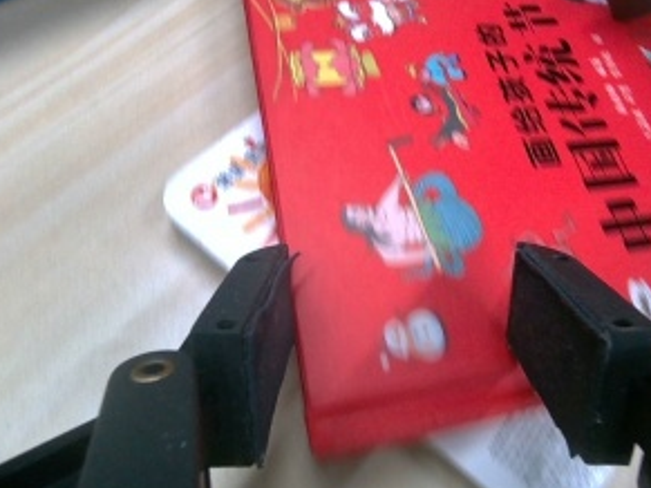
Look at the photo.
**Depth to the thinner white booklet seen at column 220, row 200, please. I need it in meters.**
0.136 meters

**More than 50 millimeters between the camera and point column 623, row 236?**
yes

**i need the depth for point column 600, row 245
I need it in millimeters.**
111 millimeters

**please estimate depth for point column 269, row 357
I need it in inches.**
3.1 inches

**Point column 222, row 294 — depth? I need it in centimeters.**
7.9 centimeters

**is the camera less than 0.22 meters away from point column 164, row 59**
yes

